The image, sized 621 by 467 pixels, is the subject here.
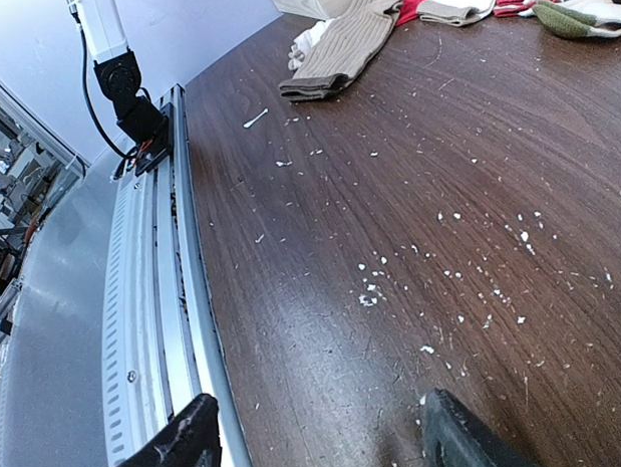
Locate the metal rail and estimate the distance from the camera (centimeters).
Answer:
(151, 292), 27.7 centimeters

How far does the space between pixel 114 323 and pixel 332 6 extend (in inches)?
18.79

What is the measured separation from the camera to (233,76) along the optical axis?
485mm

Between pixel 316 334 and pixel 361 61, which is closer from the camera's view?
pixel 316 334

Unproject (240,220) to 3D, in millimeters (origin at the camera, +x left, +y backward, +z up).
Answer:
(56, -269, 10)

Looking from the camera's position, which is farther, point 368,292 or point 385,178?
point 385,178

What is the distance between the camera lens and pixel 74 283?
382 millimetres

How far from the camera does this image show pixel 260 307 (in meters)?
0.210

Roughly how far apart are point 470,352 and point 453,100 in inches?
7.06

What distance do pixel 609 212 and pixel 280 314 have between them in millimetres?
195

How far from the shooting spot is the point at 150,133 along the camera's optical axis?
1.528 feet

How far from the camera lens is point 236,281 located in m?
0.234

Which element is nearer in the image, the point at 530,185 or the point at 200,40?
the point at 530,185

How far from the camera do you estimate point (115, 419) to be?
0.212m

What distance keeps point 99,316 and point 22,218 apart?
45.20 inches

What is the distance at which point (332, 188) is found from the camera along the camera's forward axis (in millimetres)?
237

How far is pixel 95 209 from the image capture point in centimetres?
48.1

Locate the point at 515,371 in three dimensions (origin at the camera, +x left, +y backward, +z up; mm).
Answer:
(-88, -121, -60)
